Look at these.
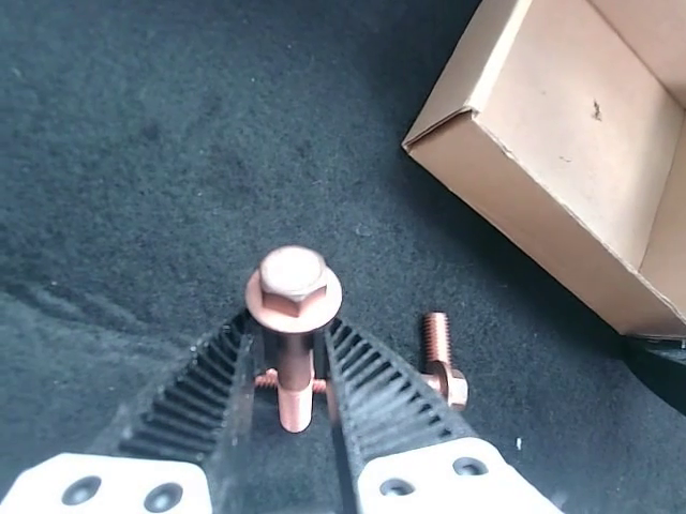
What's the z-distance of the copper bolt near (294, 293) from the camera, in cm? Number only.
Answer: 10.1
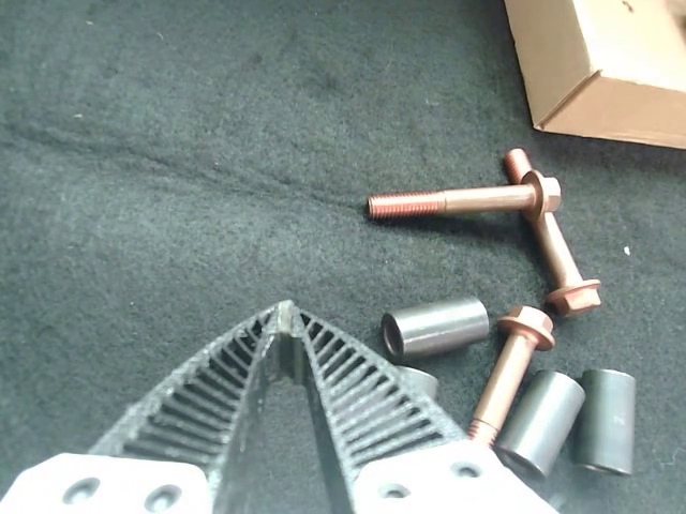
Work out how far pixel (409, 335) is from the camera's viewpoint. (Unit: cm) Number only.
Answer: 16.0
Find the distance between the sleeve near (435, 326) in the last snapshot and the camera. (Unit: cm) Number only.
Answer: 16.4
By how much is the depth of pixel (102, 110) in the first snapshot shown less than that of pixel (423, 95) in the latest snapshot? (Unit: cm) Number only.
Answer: 6.8
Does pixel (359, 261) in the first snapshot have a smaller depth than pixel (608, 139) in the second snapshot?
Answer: yes
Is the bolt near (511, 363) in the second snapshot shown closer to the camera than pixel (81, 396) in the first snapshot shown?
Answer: no
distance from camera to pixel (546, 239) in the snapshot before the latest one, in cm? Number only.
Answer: 18.9
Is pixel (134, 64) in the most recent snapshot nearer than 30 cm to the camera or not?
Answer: yes
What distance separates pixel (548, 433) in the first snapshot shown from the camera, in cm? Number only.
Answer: 20.1
